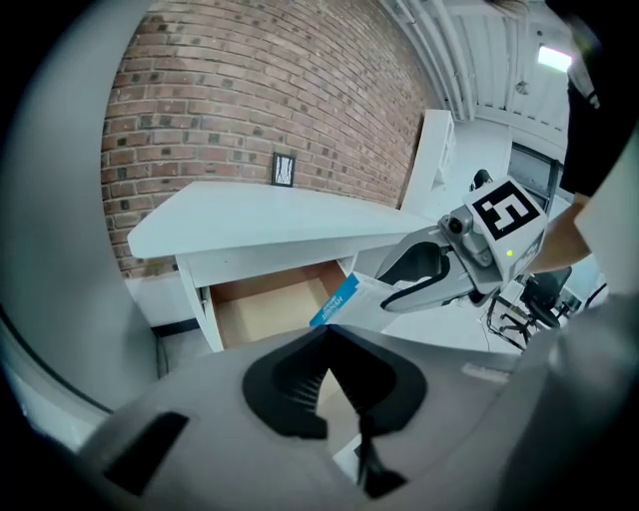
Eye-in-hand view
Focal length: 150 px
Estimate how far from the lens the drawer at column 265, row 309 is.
31.7 centimeters or so.
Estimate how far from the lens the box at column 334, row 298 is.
15.3 centimeters or so.
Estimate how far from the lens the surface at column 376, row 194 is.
124.7 centimeters or so.
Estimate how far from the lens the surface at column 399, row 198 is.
156.7 centimeters or so.
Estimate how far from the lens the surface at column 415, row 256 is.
19.1 centimeters or so.
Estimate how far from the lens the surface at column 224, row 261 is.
16.7 centimeters or so.
